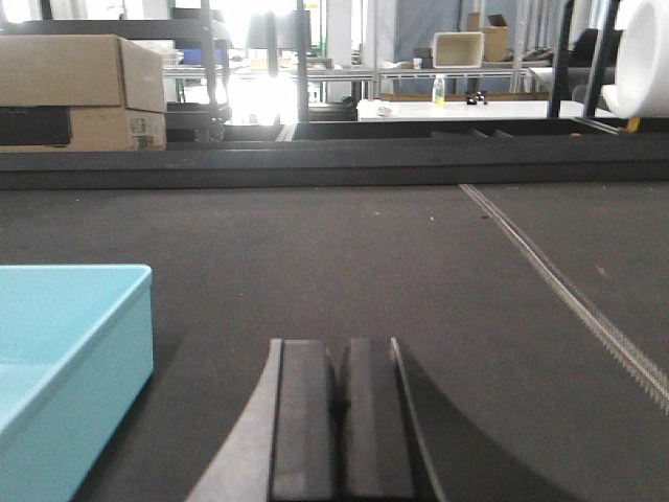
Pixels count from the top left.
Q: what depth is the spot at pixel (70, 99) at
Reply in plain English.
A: Somewhere near 98.3 cm.
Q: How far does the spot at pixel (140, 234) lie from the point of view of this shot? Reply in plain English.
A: Roughly 79.8 cm from the viewpoint.
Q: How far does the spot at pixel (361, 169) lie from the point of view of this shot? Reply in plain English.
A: Depth: 102.6 cm.
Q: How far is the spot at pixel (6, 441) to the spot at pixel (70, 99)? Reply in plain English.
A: About 86.6 cm apart.
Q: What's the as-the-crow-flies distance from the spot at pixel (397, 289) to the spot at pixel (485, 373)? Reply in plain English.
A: About 17.7 cm apart.
